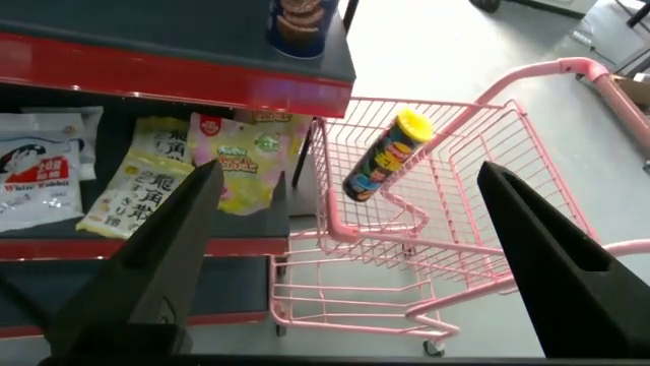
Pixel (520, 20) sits 3.04 m from the camera.
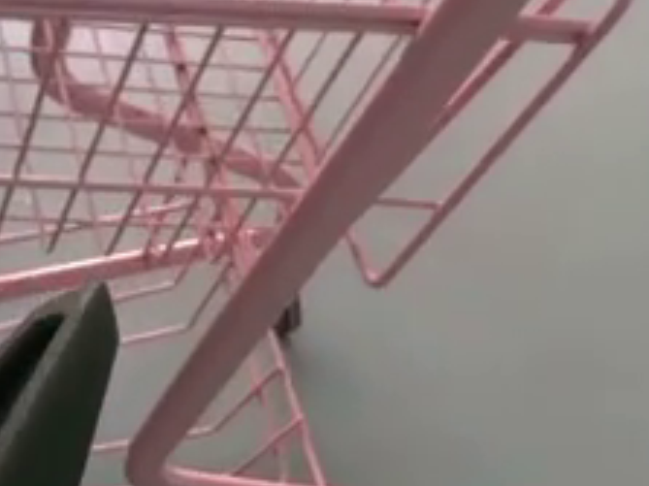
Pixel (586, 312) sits 1.30 m from the camera.
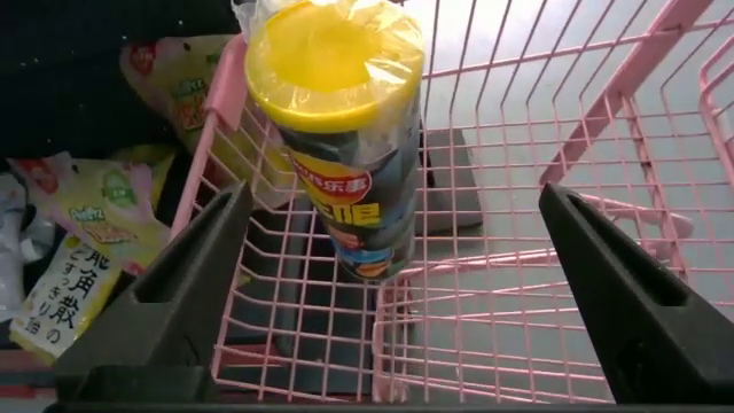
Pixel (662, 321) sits 0.07 m from the camera.
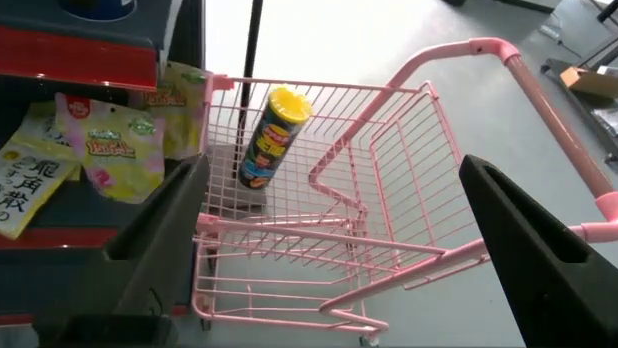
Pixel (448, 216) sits 1.51 m from the camera.
